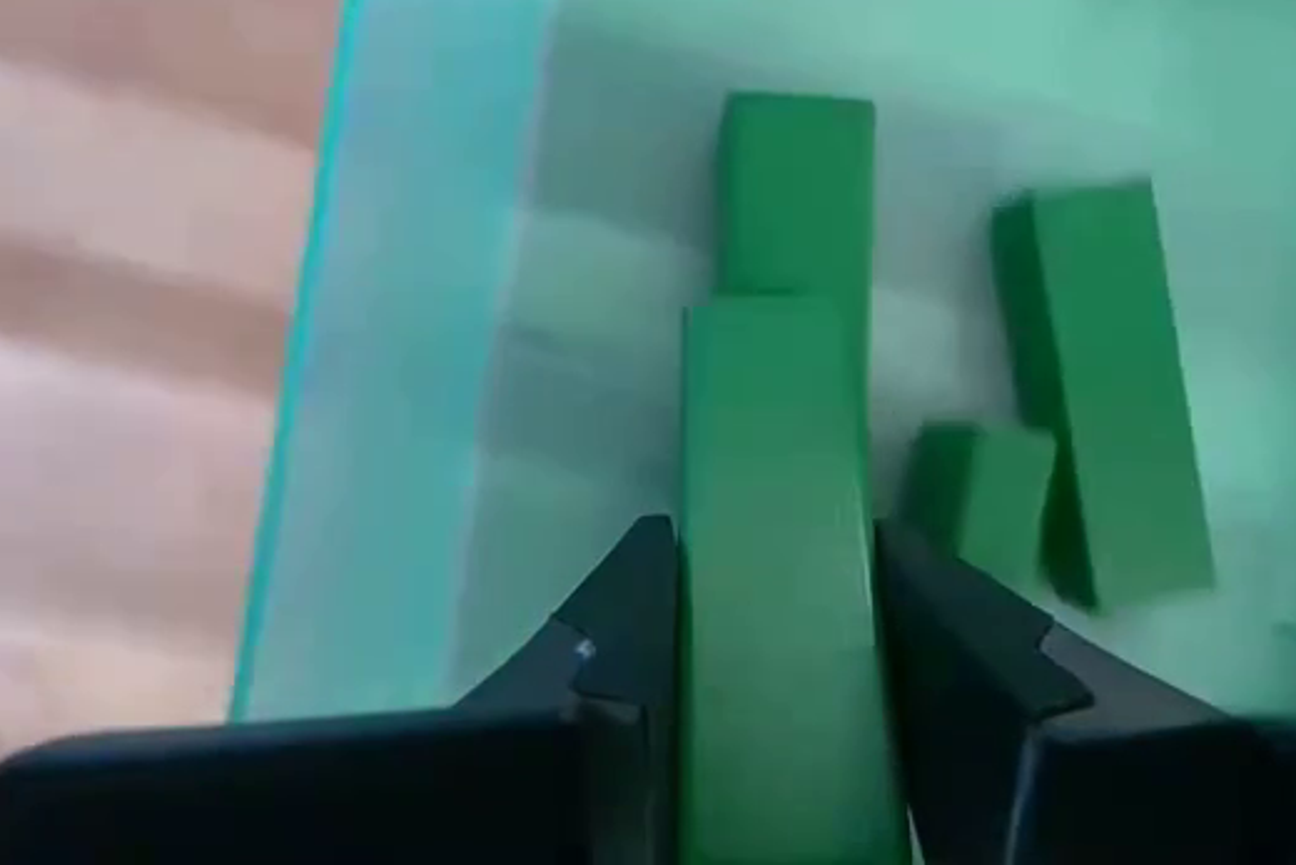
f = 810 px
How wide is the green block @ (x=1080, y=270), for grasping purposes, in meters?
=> 0.028 meters.
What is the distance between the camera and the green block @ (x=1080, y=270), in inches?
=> 5.6 inches.
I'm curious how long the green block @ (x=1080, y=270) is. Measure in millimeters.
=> 73 millimeters.
